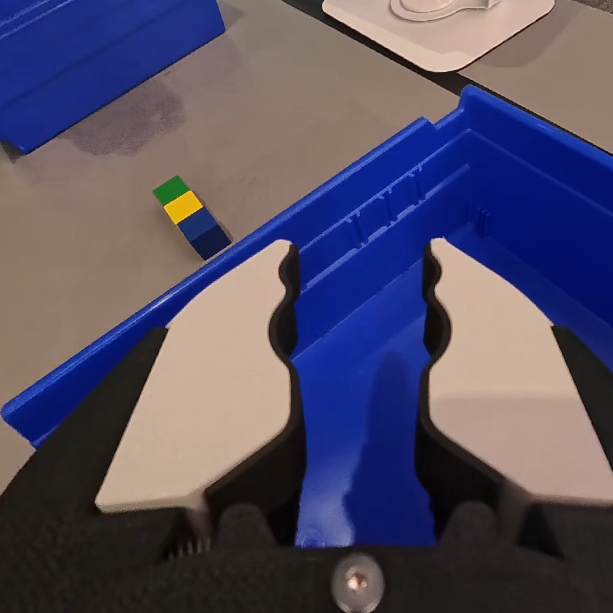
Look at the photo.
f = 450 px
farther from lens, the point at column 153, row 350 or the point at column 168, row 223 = point at column 168, row 223
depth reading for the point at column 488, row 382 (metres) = 0.078
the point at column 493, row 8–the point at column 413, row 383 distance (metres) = 0.406
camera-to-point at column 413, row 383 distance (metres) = 0.269
